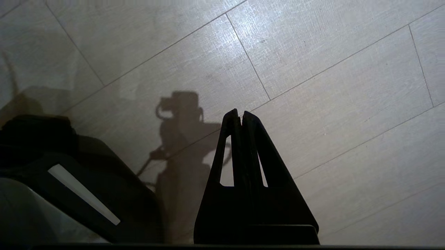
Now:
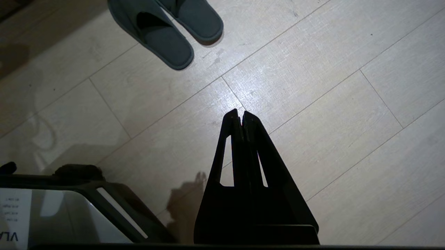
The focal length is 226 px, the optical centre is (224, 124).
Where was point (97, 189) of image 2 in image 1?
[49, 170]
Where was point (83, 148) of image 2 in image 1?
[44, 92]
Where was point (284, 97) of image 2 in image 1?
[303, 53]
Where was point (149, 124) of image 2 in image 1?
[127, 70]
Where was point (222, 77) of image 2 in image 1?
[227, 14]
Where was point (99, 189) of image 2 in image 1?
[52, 169]
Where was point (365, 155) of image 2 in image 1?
[379, 133]
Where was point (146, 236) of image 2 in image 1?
[118, 222]
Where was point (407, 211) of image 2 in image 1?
[403, 192]
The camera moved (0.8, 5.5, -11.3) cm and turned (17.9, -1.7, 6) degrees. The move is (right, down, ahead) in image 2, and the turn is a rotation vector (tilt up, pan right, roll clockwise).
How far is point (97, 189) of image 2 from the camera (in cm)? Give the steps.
Match in image 1: (49, 170)
Lens distortion: small
Without the rotation = (49, 170) rotated by (-17.9, 1.7, -6) degrees = (47, 270)
Disparity in y = 270 − 189 = 81 px
Pixels from centre = 270 − 124 = 146 px
Depth = (focal length × move down − pixels from centre × move ahead) / disparity = (226 × 5.5 − 146 × (-11.3)) / 81 = (1243 − (-1649.8)) / 81 = 2892.8 / 81 = 35.7 cm
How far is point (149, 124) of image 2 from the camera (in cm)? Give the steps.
Match in image 1: (127, 70)
Lens distortion: small
Without the rotation = (127, 70) rotated by (-17.9, 1.7, -6) degrees = (135, 151)
Disparity in y = 151 − 124 = 27 px
Pixels from centre = 151 − 124 = 27 px
Depth = (focal length × move down − pixels from centre × move ahead) / disparity = (226 × 5.5 − 27 × (-11.3)) / 27 = (1243 − (-305.1)) / 27 = 1548.1 / 27 = 57.3 cm
